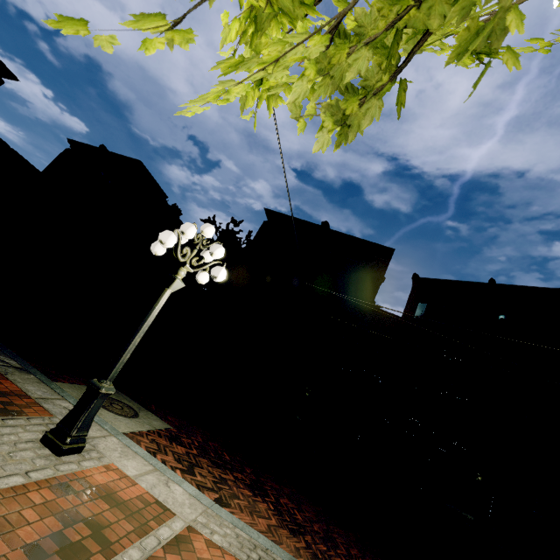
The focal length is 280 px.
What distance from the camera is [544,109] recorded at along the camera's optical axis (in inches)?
2844

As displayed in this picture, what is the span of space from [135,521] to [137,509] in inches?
8.4

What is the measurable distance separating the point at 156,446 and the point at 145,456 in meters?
1.08

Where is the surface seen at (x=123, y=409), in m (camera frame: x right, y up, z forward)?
(-3.58, -2.98, 6.43)

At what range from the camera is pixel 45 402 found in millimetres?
4539

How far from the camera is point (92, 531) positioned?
8.78 ft

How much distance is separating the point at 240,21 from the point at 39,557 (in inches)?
152

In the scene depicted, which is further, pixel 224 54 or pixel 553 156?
pixel 553 156

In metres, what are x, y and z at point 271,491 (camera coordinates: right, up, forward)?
(-0.19, -4.80, 6.36)

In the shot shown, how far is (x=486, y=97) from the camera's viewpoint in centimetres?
7844

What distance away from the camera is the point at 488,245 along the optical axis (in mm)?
78250

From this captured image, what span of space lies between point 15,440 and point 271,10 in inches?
189

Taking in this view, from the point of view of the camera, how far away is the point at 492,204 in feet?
258

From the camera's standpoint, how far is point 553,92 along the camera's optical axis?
70.9 metres

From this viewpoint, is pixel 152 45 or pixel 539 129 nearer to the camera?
pixel 152 45

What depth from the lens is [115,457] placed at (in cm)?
407

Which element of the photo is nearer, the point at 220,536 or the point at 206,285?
the point at 220,536

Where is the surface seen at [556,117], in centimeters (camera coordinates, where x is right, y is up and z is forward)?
(7000, 4116, 7100)

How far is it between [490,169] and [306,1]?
102m

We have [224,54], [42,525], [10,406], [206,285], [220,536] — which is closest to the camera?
[224,54]

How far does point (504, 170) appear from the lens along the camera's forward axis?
77375mm

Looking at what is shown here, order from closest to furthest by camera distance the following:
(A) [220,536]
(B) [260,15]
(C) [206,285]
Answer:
(B) [260,15]
(A) [220,536]
(C) [206,285]

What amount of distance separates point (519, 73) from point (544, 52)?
109 m
